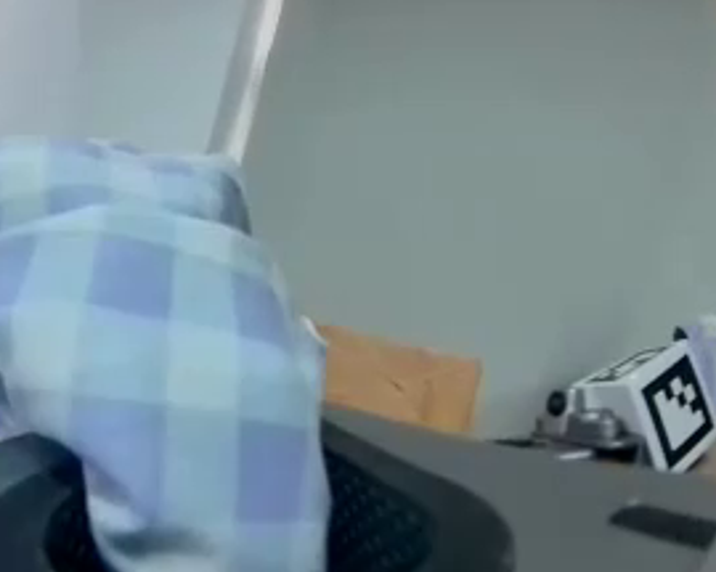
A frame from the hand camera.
From the camera, the spot at pixel (449, 17) is more distant than the spot at pixel (454, 406) by 0.26 meters.
The distance between the lens and the spot at pixel (27, 109) is 1.33 meters.
In this image, the depth of the spot at pixel (319, 162) is roughly 1.29 meters.
The camera is separated from the spot at pixel (295, 46) by 1.33 meters.
